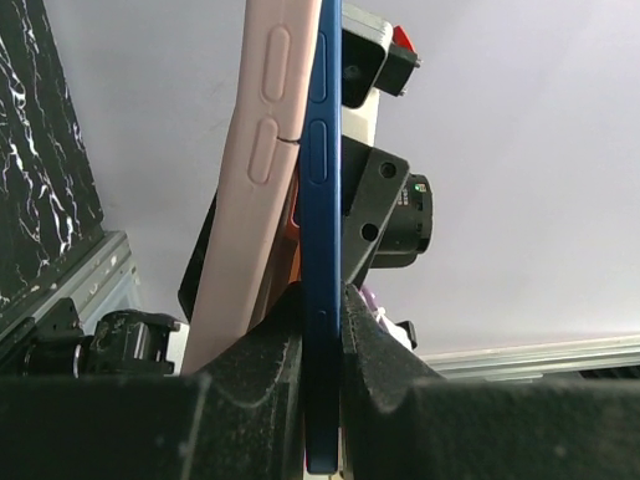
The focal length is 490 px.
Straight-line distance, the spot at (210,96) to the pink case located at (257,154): 24.6 in.
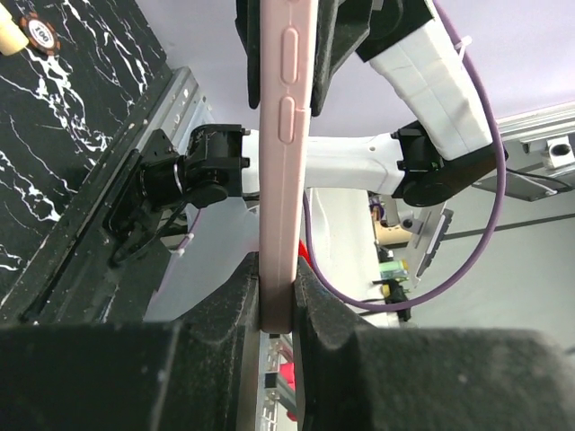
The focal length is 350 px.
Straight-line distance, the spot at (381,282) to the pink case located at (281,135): 97.1 in.
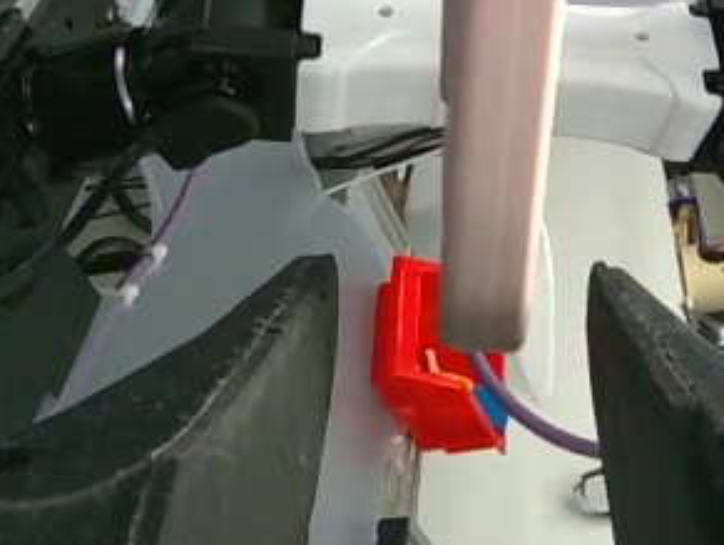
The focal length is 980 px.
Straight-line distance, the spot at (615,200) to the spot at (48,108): 97.4 in.
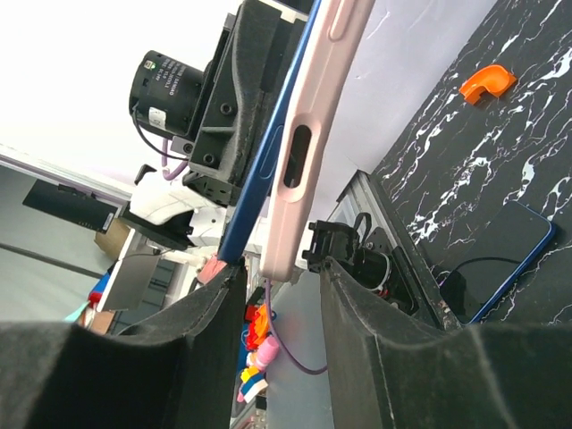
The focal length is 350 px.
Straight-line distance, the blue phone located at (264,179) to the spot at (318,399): 24.3 in.
